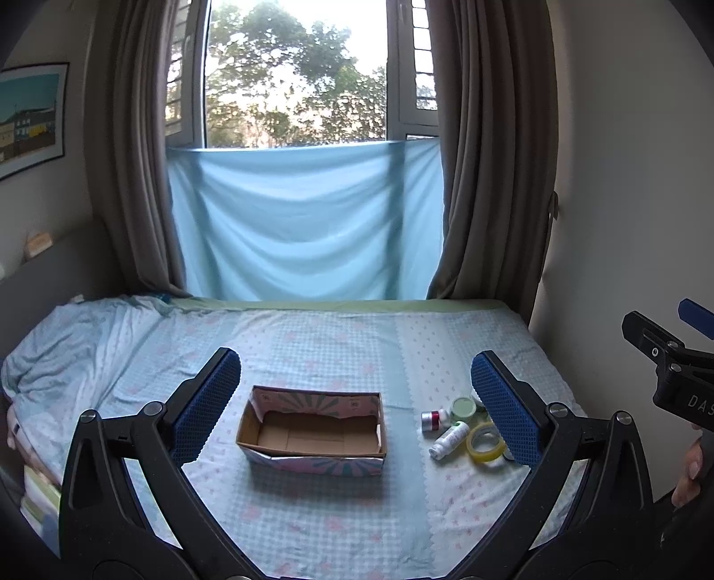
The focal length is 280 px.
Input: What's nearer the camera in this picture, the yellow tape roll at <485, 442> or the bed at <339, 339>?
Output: The yellow tape roll.
